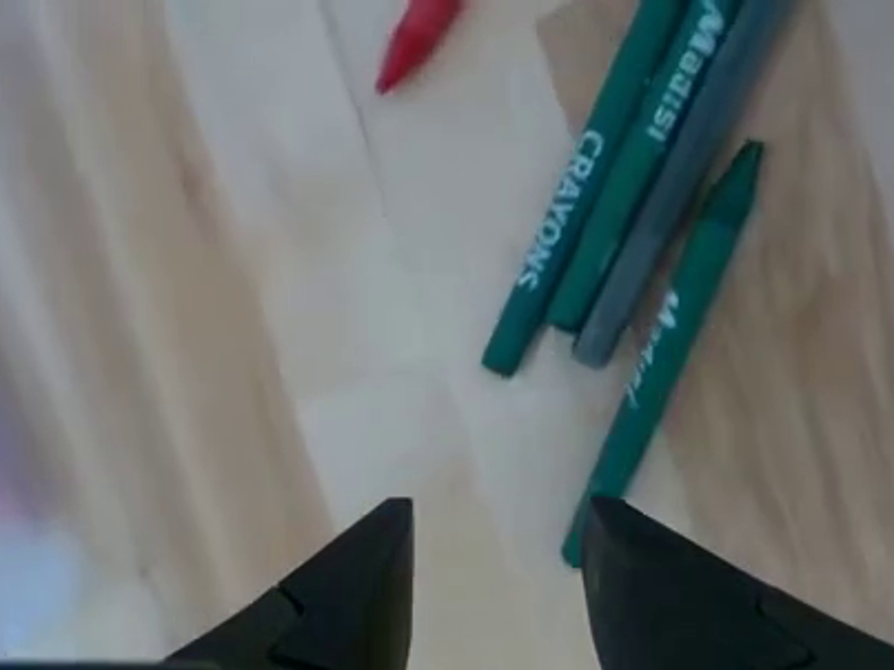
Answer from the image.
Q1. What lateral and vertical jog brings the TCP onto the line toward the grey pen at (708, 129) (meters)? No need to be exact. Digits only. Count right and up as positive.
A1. (0.04, 0.06)

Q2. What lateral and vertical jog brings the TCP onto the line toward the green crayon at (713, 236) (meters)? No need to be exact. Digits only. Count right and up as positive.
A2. (0.04, 0.04)

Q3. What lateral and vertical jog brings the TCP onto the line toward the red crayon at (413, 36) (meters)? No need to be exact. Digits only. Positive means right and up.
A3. (-0.01, 0.08)

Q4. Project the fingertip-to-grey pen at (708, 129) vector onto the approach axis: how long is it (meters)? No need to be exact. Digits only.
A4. 0.04

